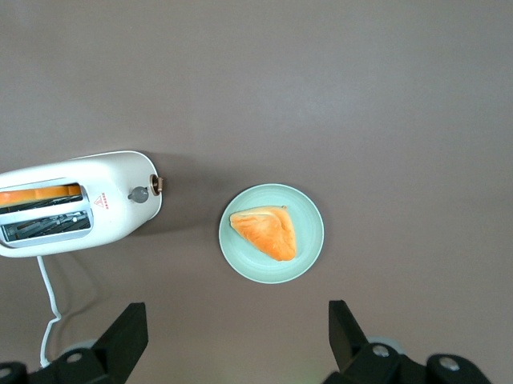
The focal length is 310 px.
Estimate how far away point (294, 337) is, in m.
0.651
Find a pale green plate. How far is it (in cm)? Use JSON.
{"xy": [309, 210], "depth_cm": 59.0}
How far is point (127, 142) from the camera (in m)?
0.576
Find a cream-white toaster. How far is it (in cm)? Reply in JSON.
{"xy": [113, 211], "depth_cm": 43.5}
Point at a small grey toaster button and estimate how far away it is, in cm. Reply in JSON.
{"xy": [138, 194], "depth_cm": 44.4}
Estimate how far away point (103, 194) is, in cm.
43.0
